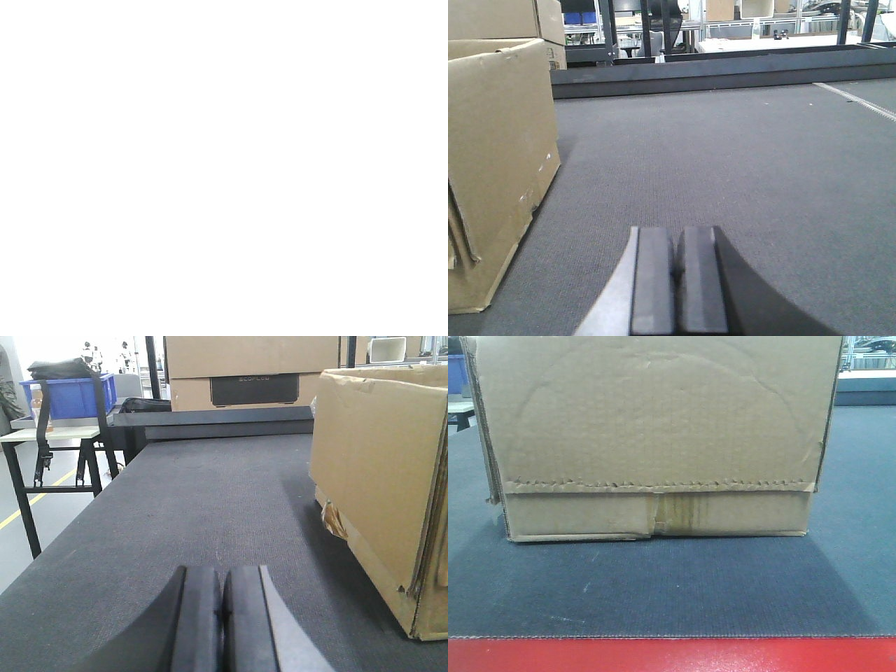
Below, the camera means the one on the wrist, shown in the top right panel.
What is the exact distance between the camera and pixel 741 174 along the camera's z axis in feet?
1.63

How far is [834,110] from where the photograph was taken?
2.401 feet

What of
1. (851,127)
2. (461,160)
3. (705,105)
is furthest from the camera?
(705,105)

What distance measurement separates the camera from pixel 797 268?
32.2cm

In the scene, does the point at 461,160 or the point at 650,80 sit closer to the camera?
the point at 461,160

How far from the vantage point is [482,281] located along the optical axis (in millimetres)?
292

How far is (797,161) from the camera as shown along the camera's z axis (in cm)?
52.5

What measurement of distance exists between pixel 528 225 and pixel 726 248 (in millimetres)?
356

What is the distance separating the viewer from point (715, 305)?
79 millimetres

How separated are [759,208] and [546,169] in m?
0.29

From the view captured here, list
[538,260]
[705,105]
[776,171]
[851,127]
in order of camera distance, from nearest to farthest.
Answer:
[538,260] < [776,171] < [851,127] < [705,105]

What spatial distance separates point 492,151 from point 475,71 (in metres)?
0.07

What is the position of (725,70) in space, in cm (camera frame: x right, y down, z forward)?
(14.4, -23.5, 94.1)

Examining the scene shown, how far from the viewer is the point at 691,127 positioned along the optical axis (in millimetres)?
693

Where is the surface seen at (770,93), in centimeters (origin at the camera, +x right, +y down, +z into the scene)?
(25.1, -16.4, 89.2)

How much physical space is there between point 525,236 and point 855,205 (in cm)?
38.0

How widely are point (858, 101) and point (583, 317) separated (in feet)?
2.44

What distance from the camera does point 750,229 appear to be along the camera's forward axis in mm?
378

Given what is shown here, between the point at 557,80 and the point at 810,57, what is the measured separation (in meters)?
0.68

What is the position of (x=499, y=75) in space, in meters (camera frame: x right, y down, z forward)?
(-0.163, -0.078, 0.331)

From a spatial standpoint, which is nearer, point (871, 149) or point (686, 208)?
point (686, 208)

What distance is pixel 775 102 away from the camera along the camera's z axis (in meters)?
0.82
